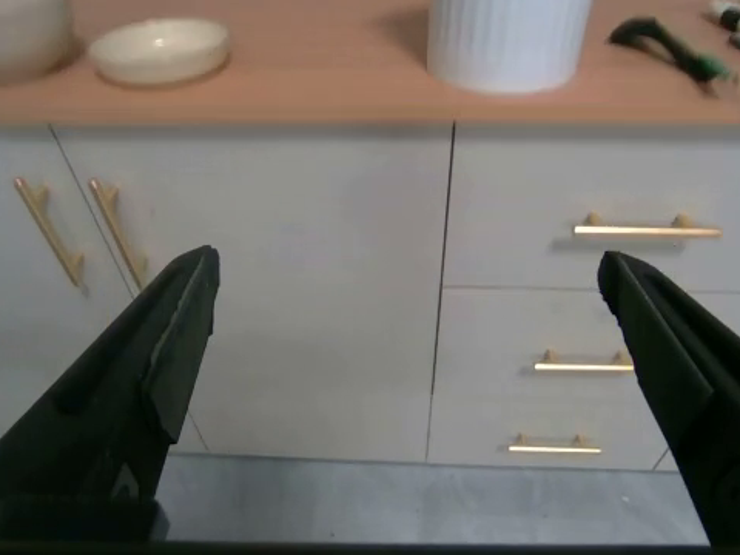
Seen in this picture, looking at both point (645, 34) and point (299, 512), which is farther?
point (299, 512)

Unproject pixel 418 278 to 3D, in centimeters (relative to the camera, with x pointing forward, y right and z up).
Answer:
(54.4, 5.3, -0.1)

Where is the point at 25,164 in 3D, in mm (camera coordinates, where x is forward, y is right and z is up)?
(474, -324, 107)

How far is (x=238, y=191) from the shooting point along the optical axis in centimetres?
48.4

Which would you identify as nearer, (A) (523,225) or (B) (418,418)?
(A) (523,225)

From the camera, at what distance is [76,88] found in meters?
0.441

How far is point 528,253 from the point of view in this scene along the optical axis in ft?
1.684

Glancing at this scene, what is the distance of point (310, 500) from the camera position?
0.897 m

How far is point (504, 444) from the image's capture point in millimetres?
773

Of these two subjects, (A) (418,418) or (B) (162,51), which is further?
(A) (418,418)

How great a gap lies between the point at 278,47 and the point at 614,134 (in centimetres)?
32.5

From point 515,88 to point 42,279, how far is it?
21.77 inches

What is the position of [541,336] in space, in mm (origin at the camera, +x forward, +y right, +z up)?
(598, 206, -71)

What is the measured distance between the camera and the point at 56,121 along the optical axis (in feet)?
1.394

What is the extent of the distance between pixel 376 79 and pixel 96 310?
446 millimetres

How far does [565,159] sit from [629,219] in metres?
0.102

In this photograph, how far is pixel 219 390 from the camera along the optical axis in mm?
721

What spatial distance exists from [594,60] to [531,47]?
114 millimetres

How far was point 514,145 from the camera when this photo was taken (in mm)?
430

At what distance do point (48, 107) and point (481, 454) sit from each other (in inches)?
28.41

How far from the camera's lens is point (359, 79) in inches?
16.72
